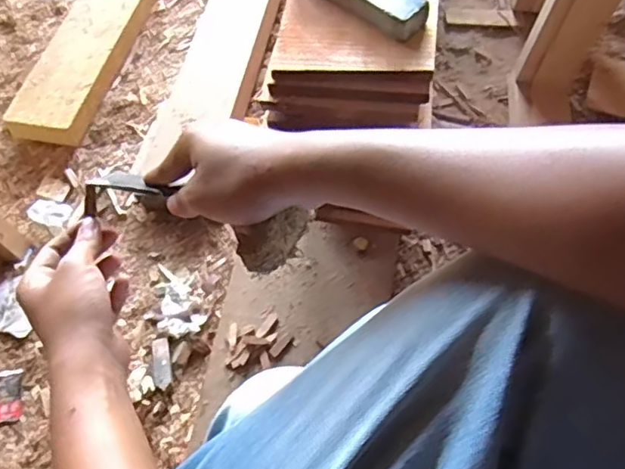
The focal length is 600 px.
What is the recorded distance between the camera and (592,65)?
127.4 cm

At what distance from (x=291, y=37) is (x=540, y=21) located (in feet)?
1.97

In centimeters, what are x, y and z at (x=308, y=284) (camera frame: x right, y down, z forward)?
(-0.6, 8.4, 102.0)

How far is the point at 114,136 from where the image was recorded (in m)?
1.26

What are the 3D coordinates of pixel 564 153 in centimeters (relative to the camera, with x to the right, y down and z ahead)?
(10.8, -3.5, 25.8)

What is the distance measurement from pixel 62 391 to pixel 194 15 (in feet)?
3.96

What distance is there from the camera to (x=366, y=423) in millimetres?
301

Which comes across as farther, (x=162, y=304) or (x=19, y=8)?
(x=19, y=8)

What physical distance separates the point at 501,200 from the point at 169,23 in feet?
4.28

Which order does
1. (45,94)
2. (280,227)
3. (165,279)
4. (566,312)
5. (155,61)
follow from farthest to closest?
(155,61) > (45,94) > (165,279) > (280,227) > (566,312)

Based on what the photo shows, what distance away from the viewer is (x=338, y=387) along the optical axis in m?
0.33

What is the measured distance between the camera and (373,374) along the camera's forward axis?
31.6cm

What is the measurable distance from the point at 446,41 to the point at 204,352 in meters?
0.84

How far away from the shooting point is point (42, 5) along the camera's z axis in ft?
4.72

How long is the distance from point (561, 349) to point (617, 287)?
1.45 inches

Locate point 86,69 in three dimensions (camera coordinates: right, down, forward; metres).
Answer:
(-0.474, -0.347, 1.253)

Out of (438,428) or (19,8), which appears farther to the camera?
(19,8)

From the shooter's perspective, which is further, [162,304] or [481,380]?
[162,304]

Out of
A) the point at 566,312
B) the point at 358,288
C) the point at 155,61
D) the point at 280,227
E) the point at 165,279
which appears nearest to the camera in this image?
the point at 566,312

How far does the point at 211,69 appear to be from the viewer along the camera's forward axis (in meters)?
1.27

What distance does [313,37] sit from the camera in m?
0.76

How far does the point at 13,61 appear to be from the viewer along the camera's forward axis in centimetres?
136.0

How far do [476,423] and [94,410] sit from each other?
0.757ft
